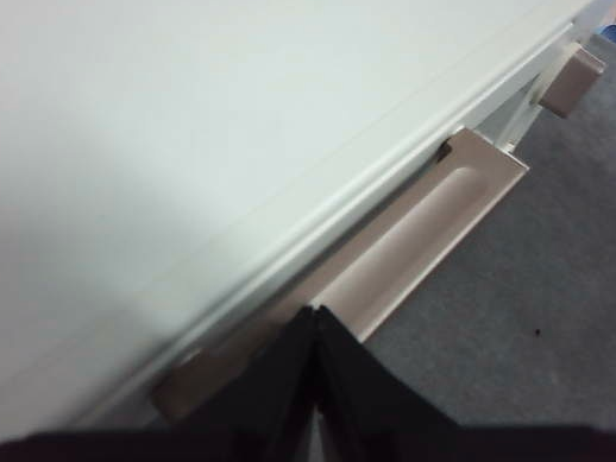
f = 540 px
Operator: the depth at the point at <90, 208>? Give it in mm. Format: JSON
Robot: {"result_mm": 135}
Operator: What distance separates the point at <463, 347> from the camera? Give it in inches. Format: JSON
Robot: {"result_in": 13.6}
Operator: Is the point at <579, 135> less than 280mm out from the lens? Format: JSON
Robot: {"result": false}
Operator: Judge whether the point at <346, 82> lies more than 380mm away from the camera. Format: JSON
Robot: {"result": false}
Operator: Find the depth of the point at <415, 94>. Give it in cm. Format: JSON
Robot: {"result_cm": 17.1}
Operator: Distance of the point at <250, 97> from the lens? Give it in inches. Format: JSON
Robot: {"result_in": 6.3}
